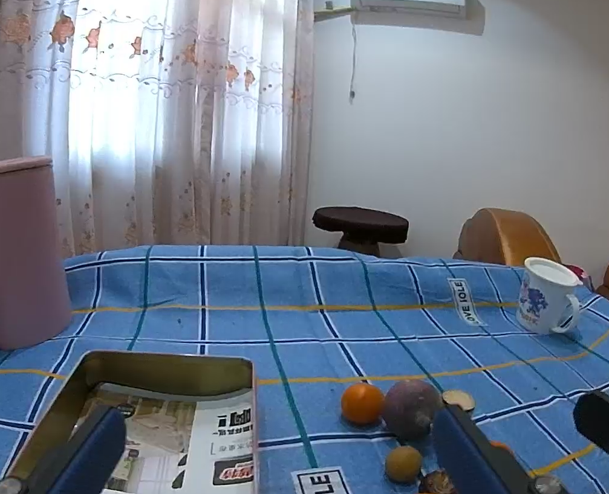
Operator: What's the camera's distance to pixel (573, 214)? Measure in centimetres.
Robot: ~216.4 cm.
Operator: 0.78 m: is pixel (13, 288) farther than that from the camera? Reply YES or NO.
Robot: NO.
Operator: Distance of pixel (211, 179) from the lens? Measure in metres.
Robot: ~1.663 m.
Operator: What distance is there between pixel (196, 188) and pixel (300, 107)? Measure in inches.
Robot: ~46.2 in.
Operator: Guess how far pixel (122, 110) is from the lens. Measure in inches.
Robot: ~44.8 in.
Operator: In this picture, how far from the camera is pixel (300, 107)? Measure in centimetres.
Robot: ~239.8 cm.
